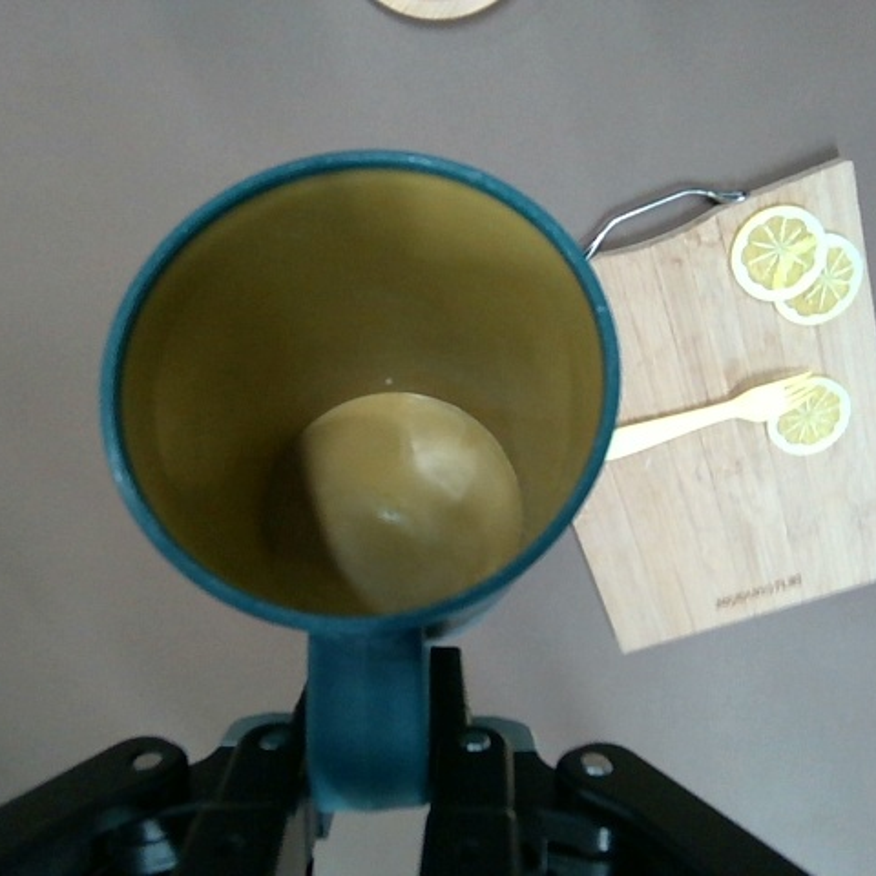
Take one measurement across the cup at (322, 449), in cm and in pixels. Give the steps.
True size ≈ 7.2 cm
Edge pixels: (108, 336), (533, 560)
Size in pixels = √((533 − 108)² + (560 − 336)²) = 480 px
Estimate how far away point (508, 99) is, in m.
0.44
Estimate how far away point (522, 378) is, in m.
0.15
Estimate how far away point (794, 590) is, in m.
0.57
